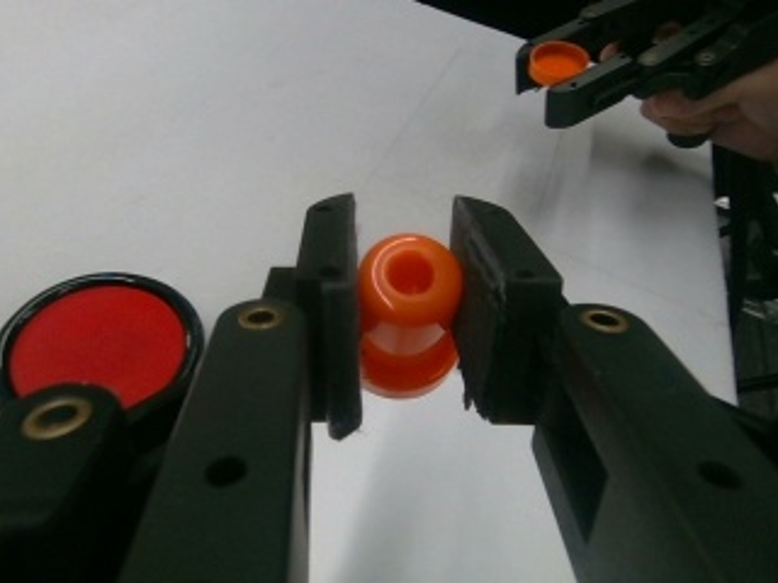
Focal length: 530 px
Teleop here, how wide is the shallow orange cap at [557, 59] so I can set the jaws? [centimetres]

2.7 cm

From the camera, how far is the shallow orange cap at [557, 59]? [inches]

10.0 in

